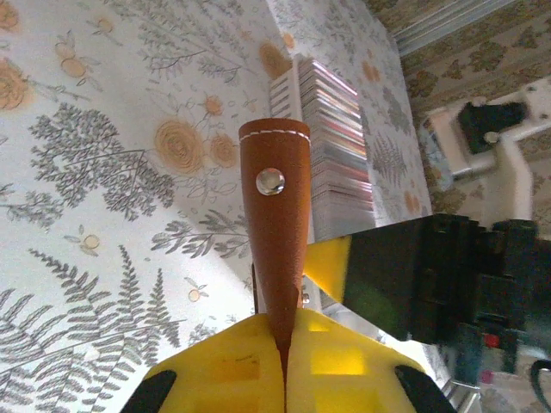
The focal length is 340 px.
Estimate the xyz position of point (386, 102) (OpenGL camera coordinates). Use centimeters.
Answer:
(20.2, 19.4, -62.1)

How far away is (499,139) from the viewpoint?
158mm

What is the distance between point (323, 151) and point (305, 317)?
21.3 centimetres

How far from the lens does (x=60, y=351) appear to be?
16.0 cm

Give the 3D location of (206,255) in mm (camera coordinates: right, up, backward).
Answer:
(-51, -34, -238)

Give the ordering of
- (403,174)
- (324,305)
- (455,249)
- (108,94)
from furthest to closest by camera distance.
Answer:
(403,174)
(324,305)
(108,94)
(455,249)

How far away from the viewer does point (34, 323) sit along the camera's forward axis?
0.155m

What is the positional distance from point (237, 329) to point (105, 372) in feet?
0.441

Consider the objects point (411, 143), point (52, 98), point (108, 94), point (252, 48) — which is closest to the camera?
point (52, 98)

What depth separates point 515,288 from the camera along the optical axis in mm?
127

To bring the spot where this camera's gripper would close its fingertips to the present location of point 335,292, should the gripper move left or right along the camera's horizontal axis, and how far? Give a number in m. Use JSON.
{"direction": "right", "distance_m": 0.027}

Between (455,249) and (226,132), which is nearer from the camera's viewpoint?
(455,249)

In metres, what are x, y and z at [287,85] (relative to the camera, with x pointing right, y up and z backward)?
(0.009, 0.114, -0.315)

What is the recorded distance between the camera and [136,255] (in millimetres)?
199

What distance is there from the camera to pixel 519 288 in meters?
0.126

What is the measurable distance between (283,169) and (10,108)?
0.162m

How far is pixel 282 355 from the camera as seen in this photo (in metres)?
0.070

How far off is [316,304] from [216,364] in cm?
19.5

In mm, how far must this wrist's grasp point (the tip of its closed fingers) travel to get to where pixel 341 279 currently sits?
81

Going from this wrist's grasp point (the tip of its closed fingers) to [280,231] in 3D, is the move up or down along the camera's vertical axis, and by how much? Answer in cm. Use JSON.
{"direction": "up", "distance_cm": 2.8}

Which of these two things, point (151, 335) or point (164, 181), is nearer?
point (151, 335)

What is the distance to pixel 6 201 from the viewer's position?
156mm

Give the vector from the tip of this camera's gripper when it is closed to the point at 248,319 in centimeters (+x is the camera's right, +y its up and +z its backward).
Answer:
(-0.9, 0.6, 0.8)

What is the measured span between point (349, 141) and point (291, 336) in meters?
0.273

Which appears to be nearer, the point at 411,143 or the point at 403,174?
the point at 403,174

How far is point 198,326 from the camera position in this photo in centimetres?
22.0

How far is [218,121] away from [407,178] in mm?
450
